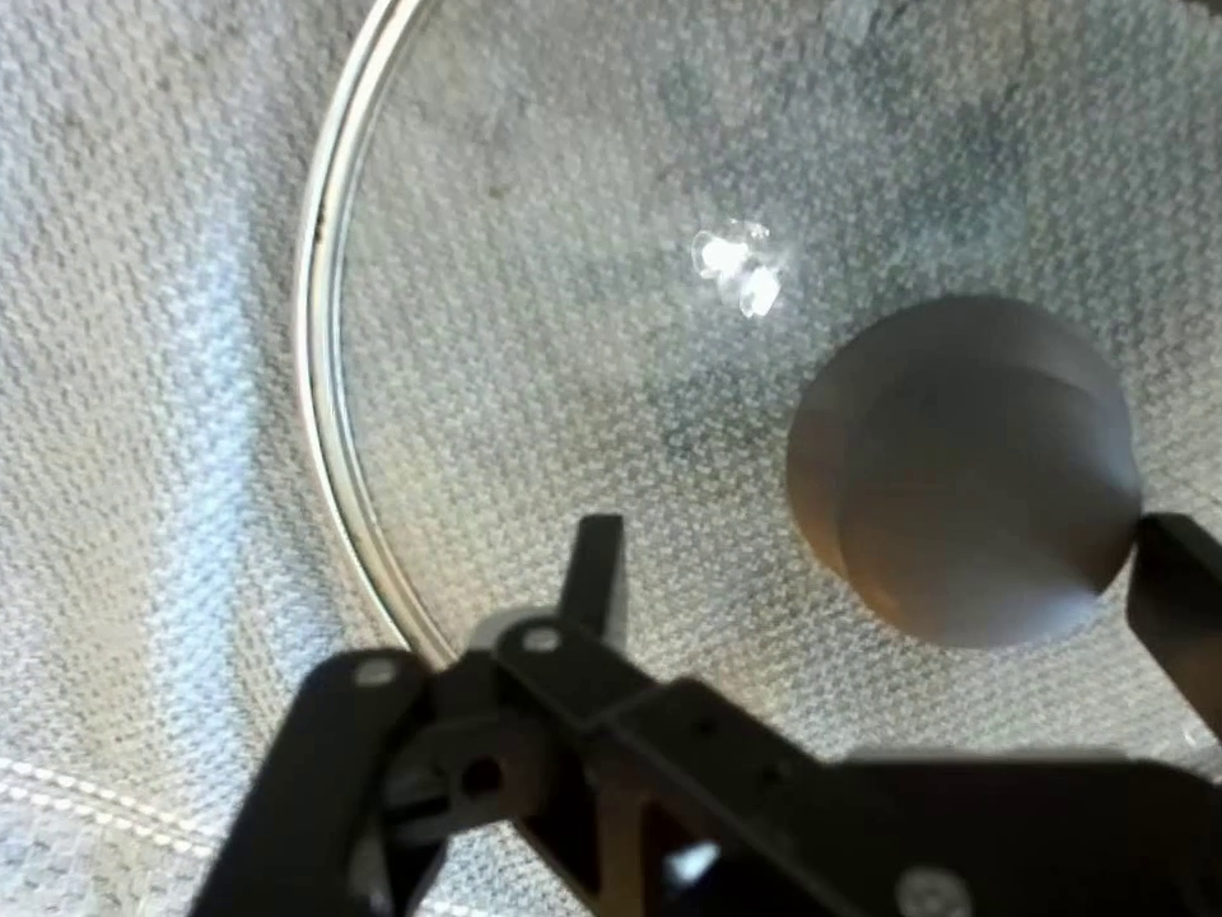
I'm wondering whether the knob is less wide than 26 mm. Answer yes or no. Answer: No
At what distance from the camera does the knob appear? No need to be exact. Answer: 149 mm
